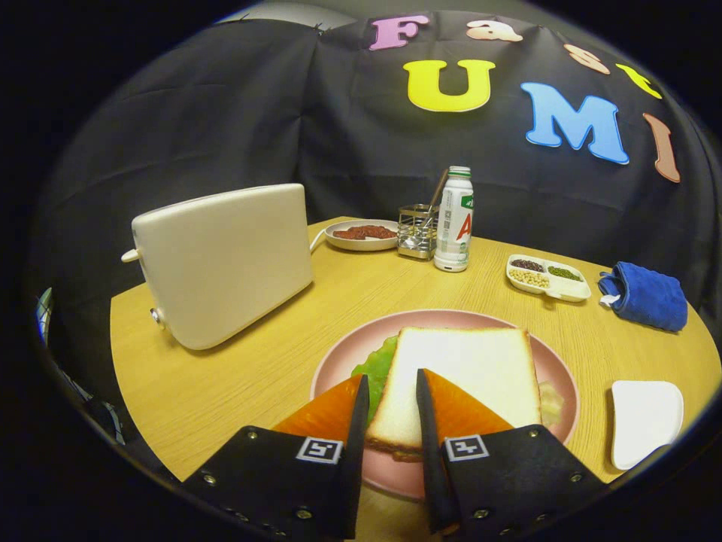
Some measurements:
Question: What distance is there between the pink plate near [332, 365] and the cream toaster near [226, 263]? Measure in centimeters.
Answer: Around 15.0 centimeters.

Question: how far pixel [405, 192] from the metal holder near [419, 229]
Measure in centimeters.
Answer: approx 33.8 centimeters

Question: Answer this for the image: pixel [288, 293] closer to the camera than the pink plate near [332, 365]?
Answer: No

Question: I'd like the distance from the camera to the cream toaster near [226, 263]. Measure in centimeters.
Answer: That's 21.7 centimeters.

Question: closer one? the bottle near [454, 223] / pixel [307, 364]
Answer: It looks like pixel [307, 364] is nearer.

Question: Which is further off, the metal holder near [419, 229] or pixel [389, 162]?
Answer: I'd go with pixel [389, 162].

